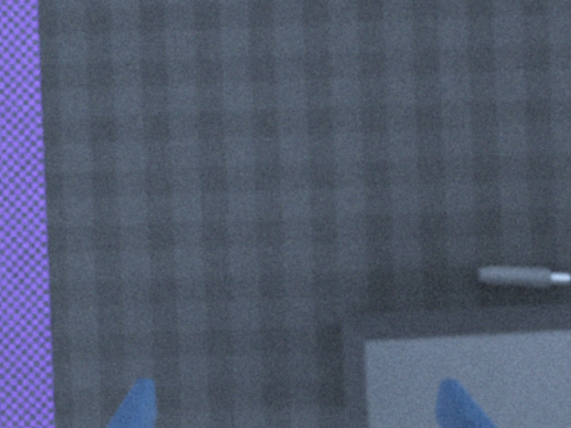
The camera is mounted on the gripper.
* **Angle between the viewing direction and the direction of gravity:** 3°
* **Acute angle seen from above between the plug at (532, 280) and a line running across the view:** 3°
